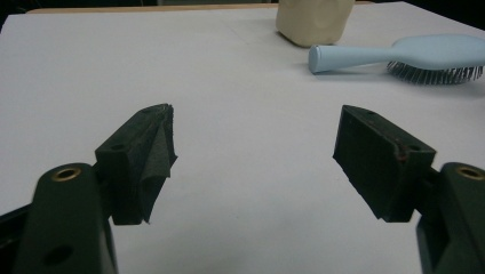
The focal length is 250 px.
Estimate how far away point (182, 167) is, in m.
0.170
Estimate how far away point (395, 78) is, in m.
0.309
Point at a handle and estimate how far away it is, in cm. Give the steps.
Location: (328, 57)
Opposite edges: (309, 59), (392, 59)
Apparent size = 392 − 309 = 83 px
Real size ≈ 9.8 cm
Distance = focal length × real size / apparent size = 250 × 9.8 / 83 = 29.5 cm
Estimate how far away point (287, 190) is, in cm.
16.5
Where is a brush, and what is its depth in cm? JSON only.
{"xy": [438, 59], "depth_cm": 27.6}
